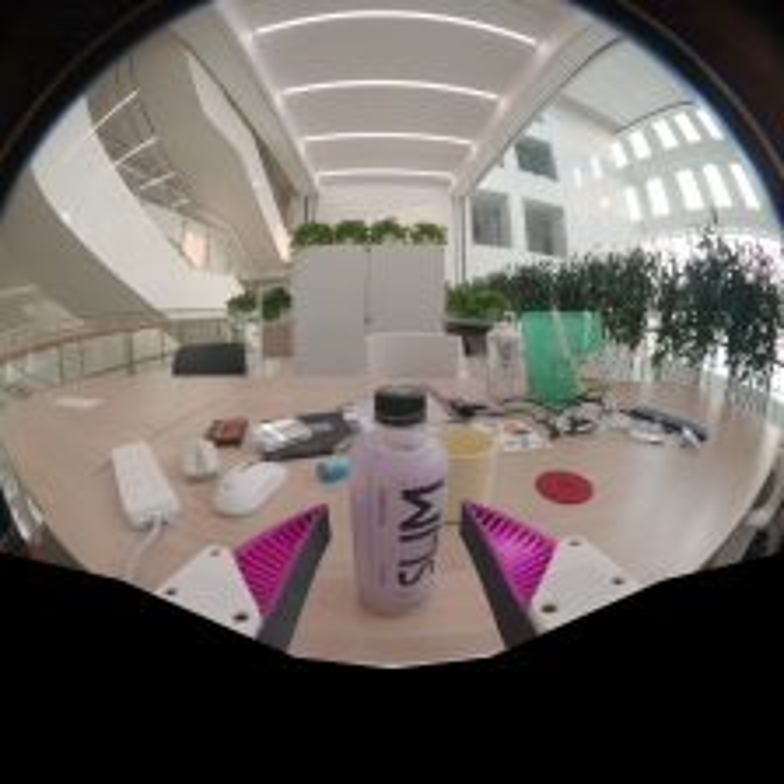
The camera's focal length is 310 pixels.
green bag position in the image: (561, 351)
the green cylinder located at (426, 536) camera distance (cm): no green cylinder in this image
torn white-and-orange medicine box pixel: not in view
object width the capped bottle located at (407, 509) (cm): 6
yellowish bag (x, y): yellowish bag not found
